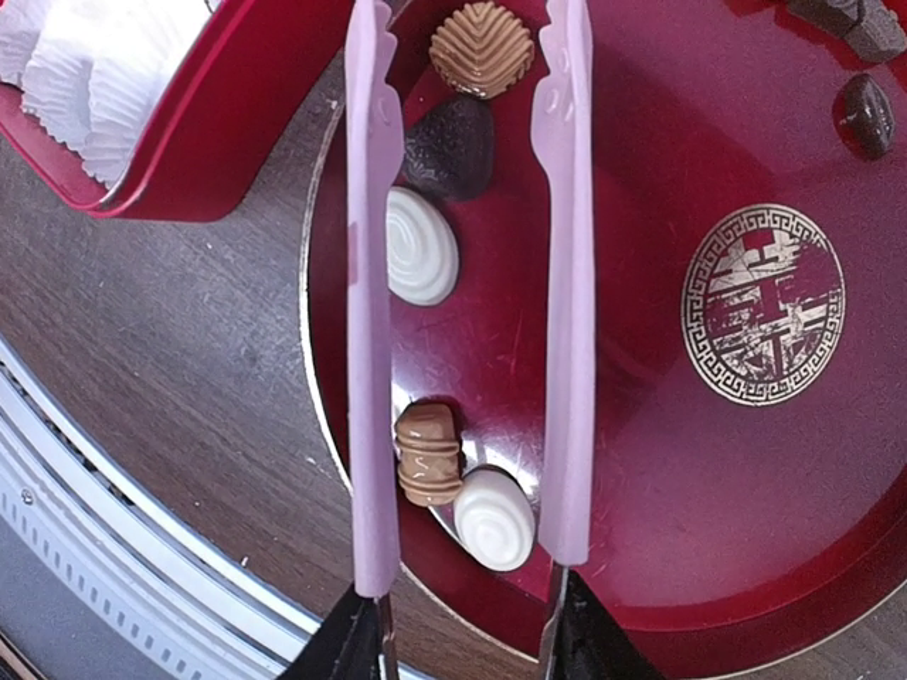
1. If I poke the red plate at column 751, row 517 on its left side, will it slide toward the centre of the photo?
No
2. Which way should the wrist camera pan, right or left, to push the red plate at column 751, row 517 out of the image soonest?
Left
